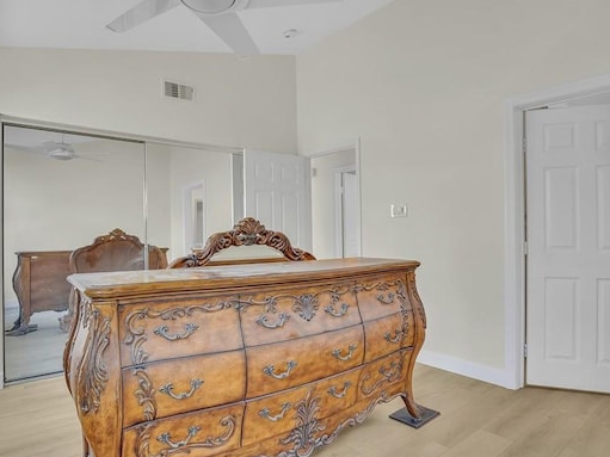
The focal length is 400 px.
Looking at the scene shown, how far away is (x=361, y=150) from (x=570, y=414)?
270 cm

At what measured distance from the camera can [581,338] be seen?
9.69 ft

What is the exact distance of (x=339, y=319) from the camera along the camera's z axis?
74.1 inches

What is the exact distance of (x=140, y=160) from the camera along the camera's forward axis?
3.68 meters

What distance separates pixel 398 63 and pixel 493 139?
3.94 ft

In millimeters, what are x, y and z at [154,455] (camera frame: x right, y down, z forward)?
(-532, 801, 1374)

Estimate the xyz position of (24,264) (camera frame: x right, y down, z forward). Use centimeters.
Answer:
(-223, 28, 304)

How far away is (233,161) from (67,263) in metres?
1.96

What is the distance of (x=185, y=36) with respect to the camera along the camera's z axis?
11.5 ft

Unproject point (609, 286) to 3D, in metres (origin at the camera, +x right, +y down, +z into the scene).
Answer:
(2.09, 0.40, 2.88)

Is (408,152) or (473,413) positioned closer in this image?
(473,413)

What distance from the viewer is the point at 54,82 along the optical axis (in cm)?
313

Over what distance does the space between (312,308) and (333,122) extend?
3030 millimetres

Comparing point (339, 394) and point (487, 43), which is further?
point (487, 43)

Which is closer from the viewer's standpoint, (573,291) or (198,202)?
(573,291)

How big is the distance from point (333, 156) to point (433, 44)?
2708 mm

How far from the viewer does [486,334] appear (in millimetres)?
3199

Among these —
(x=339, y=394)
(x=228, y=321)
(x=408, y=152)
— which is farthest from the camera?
(x=408, y=152)

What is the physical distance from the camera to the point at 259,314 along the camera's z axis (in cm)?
162

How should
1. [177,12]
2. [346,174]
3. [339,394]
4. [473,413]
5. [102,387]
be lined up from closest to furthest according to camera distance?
[102,387] → [339,394] → [473,413] → [177,12] → [346,174]

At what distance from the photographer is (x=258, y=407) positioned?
1602mm

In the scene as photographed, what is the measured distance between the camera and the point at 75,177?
3.30 m

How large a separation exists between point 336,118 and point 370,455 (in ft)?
10.8
